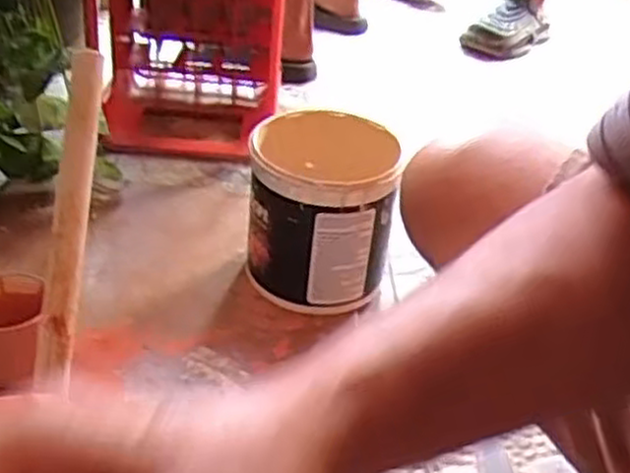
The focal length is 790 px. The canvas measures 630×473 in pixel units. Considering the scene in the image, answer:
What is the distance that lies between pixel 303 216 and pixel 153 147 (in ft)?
1.489

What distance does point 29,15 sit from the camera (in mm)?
994

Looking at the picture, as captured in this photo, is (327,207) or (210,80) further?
(210,80)

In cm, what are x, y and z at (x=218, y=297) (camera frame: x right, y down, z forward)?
(-11.7, 7.3, 95.8)

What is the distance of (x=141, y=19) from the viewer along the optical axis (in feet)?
4.467

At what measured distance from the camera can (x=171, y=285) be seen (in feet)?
3.150

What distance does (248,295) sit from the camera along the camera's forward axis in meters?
0.946

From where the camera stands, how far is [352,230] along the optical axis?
875mm

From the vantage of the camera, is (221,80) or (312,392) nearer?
(312,392)

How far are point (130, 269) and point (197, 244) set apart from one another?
10.0 cm

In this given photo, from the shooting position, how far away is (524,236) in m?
0.335

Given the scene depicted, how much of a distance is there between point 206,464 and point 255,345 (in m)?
0.658

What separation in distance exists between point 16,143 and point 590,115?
191.7 cm

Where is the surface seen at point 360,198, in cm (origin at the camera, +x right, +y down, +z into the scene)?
(5.0, -4.1, 85.7)

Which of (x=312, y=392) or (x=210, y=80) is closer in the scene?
(x=312, y=392)

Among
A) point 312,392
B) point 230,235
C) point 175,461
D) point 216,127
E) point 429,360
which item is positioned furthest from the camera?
point 216,127

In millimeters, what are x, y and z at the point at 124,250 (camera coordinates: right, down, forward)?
(-244, 18, 1012)

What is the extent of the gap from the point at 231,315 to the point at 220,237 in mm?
177

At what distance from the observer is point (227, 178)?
1187 millimetres

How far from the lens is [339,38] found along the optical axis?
5.468 ft

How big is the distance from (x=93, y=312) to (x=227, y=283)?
164mm

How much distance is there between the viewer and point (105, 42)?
1.331 meters

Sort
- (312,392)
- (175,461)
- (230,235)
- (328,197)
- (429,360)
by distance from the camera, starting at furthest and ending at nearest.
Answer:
(230,235) > (328,197) > (429,360) > (312,392) > (175,461)
